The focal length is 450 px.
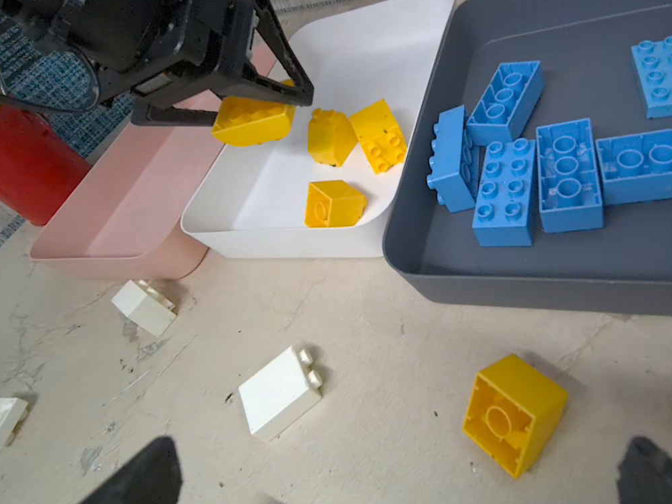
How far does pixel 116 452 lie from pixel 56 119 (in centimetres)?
53.0

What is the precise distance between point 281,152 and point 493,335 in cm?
27.3

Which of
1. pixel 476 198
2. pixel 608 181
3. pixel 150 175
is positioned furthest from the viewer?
pixel 150 175

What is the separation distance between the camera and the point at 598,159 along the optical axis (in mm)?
233

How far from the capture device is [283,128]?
0.31 meters

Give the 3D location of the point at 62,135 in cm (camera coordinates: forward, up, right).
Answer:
(69.7, 15.9, -38.2)

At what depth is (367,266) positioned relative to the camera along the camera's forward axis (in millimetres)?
307

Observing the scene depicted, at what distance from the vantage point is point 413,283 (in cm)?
24.4

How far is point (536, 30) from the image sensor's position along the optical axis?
0.36m

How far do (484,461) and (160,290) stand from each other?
0.29 metres

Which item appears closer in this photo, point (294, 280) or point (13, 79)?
point (294, 280)

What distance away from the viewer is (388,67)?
0.44 metres

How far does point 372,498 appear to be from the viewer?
22.6cm

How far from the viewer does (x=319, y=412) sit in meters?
0.27

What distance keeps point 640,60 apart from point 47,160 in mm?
598

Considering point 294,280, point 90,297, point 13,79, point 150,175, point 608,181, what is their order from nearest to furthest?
1. point 608,181
2. point 294,280
3. point 90,297
4. point 150,175
5. point 13,79

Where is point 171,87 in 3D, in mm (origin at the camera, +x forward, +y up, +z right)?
(256, 85, -87)

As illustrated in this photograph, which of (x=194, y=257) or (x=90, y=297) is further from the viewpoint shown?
(x=90, y=297)

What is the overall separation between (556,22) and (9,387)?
538mm

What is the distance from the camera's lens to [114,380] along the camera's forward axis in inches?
14.44

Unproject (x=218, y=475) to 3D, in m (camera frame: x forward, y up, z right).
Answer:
(0.277, -0.117, -0.063)

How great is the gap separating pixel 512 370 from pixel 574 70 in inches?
9.15

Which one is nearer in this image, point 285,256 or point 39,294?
point 285,256
